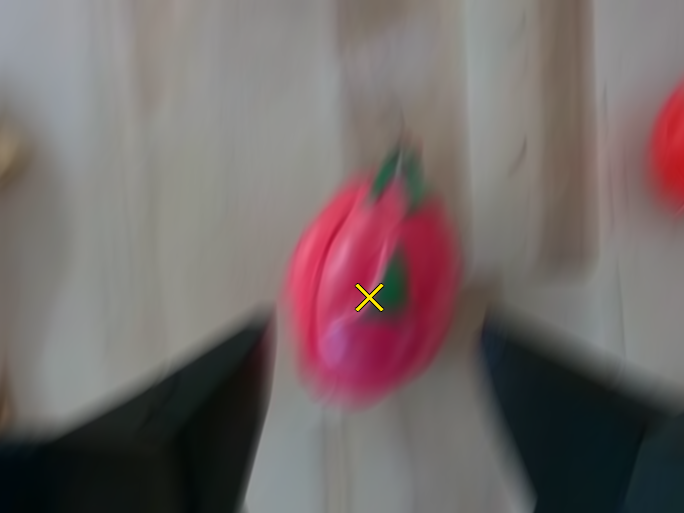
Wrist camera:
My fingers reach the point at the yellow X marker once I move 4 millimeters to the left, 9 millimeters up and 5 millimeters forward.
